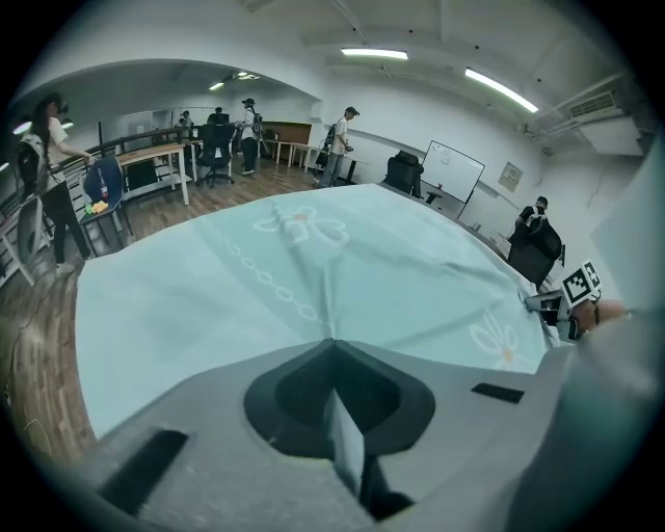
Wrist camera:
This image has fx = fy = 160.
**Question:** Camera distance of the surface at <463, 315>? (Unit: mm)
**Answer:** approximately 172 millimetres

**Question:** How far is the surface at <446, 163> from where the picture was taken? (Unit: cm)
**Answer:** approximately 248.1 centimetres

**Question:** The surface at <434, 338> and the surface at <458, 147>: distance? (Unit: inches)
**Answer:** approximately 173.0 inches

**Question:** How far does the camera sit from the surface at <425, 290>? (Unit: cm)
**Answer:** approximately 19.3 centimetres

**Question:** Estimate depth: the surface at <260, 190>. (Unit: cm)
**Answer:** approximately 232.9 centimetres

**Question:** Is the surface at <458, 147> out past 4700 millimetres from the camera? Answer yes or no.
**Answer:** no

